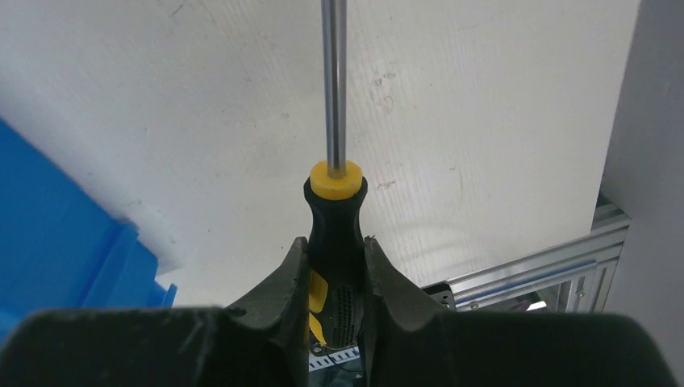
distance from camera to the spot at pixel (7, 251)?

19.6 cm

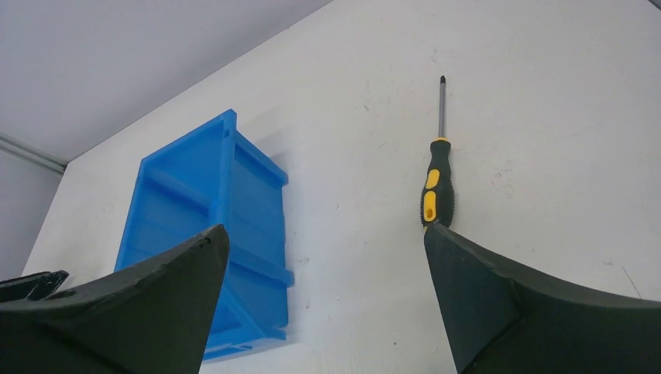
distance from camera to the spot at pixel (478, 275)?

9.7 cm

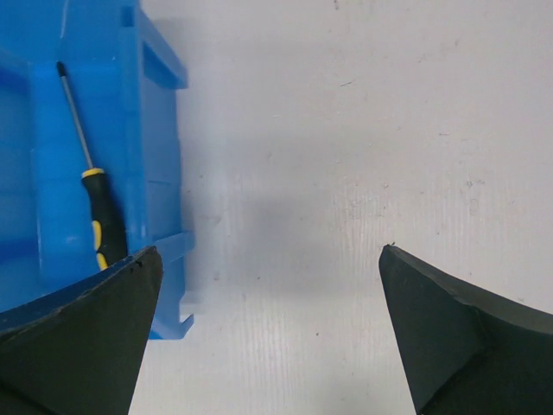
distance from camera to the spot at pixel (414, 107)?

31.7 cm

